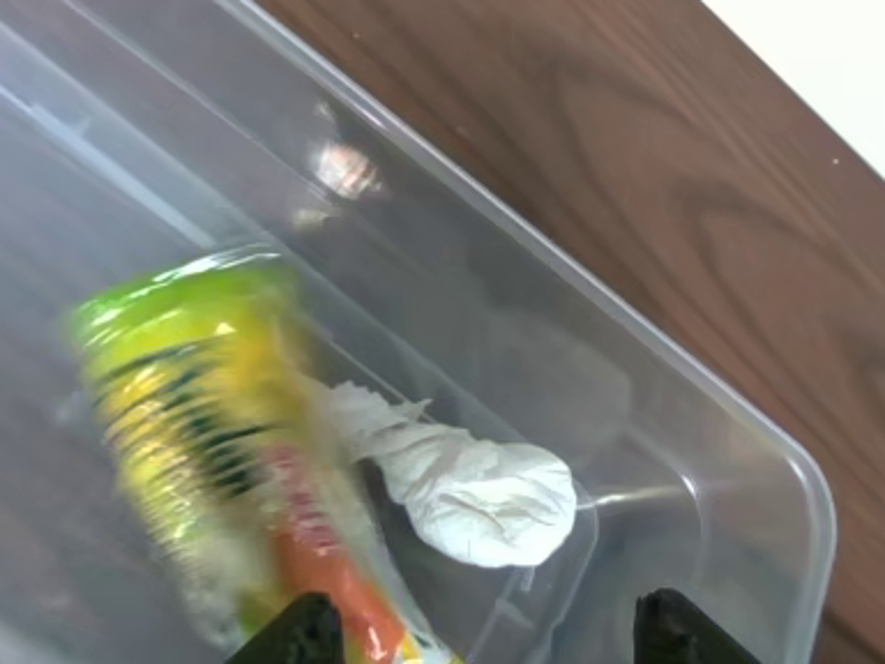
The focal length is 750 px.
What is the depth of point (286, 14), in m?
0.255
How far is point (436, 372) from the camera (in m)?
0.246
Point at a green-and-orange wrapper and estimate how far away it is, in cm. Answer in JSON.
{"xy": [243, 489], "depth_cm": 18.9}
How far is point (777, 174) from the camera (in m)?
0.342
